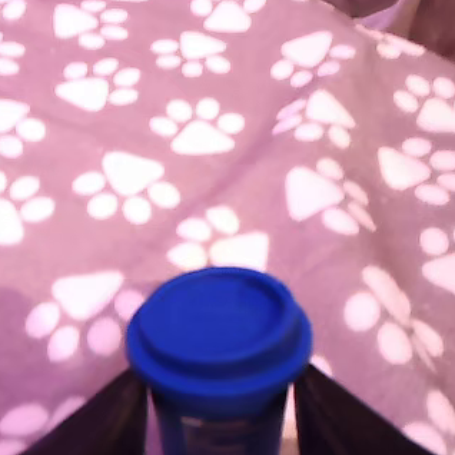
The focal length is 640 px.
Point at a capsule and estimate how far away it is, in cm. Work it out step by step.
Position in the image: (221, 362)
Edge pixels: (156, 410), (311, 353)
Size in the image = sqrt((311 - 156)^2 + (410 - 353)^2) = 165 px
Physical size ≈ 3.0 cm
Distance = focal length * physical size / size in the image = 640 * 3.0 / 165 = 11.6 cm
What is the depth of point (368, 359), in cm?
16.9
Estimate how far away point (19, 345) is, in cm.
17.2
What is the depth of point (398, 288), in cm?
18.9
